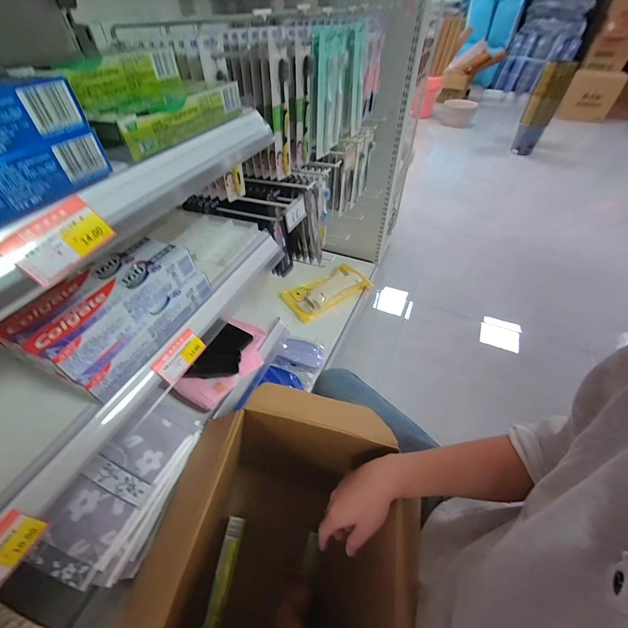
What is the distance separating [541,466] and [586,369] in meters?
1.306

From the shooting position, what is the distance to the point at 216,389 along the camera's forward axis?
0.577m

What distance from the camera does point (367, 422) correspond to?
1.537ft

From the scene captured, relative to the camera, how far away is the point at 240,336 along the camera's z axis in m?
0.648

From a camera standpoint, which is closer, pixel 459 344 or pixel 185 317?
pixel 185 317

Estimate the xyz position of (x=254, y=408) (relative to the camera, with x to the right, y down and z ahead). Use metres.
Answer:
(-0.082, 0.130, 0.416)

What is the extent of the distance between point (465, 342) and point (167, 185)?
149.4 centimetres

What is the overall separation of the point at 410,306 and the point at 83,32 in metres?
1.487

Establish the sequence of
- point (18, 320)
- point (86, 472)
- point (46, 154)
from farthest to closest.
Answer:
point (86, 472) > point (18, 320) > point (46, 154)

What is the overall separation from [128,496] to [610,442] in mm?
516

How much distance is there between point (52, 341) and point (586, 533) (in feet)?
1.573

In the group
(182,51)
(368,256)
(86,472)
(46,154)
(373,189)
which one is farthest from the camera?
(368,256)

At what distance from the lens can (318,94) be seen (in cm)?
70.2

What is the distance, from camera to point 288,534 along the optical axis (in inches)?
27.89

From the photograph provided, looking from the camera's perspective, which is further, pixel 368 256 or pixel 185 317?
pixel 368 256

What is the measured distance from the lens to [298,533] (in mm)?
712

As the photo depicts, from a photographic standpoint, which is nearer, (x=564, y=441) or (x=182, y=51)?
(x=564, y=441)

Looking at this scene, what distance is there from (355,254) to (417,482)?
1.388m

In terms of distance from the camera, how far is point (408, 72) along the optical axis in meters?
1.117

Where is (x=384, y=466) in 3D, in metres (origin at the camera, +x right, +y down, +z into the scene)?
(0.091, 0.197, 0.390)

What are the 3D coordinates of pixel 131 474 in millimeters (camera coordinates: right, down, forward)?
(-240, 211, 396)

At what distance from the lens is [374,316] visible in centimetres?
149.7

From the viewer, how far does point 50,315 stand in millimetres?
331
